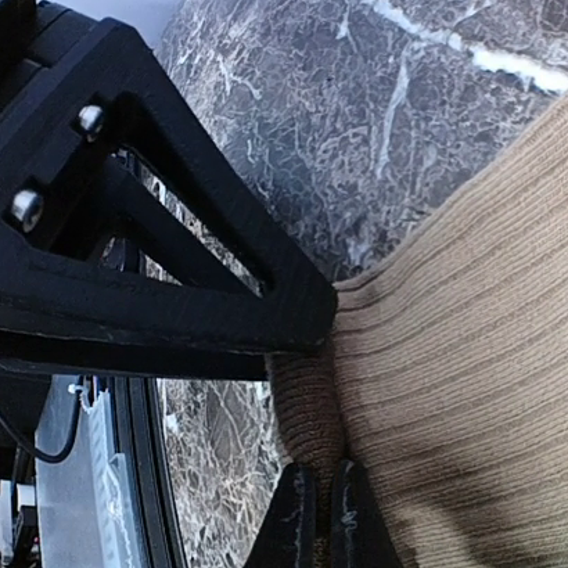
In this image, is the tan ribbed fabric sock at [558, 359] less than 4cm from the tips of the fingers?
No
